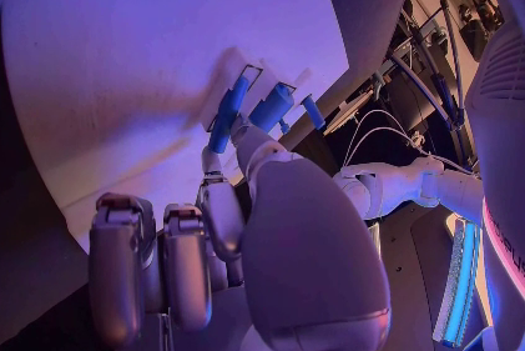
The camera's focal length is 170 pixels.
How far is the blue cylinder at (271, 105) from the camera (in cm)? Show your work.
Real size ≈ 1.9 cm
Endpoints: (265, 100), (282, 116)
Size in pixels = √((282 - 265)² + (116 - 100)²) = 23 px
Depth = focal length × real size / size in pixels = 170 × 1.9 / 23 = 14.0 cm
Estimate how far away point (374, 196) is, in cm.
34.5
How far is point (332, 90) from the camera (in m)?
0.336
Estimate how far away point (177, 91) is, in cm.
9.1
